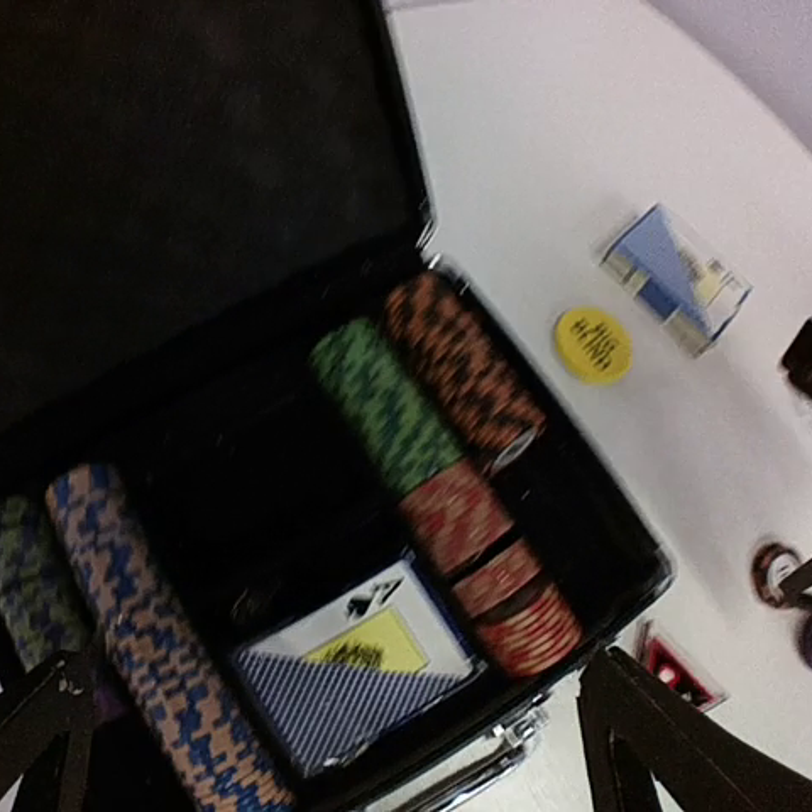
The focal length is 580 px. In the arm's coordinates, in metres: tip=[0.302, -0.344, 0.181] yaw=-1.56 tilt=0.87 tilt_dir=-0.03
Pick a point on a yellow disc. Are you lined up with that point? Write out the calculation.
Yellow disc: pixel (594, 345)
Going straight down, the gripper lands at: (320, 665)
Error right in the image ≈ 0.158 m
Error up in the image ≈ 0.168 m
Image right, in the arm's axes = (cos(yaw), sin(yaw)) = (cos(-1.56), sin(-1.56)) = (0.011, -1.000)
Image up, in the arm's axes = (-sin(yaw), cos(yaw)) = (1.000, 0.011)
Move = error right × image right + error up × image up = 0.158 × (0.011, -1.000) + 0.168 × (1.000, 0.011) = (0.170, -0.156) m
Target = tip + move = (0.302, -0.344) + (0.170, -0.156) = (0.472, -0.500) m
Length of the move = √(0.170² + (-0.156)²) = 0.231 m
Lined up (within 0.02 m)? 0.231 ≥ 0.02, so no
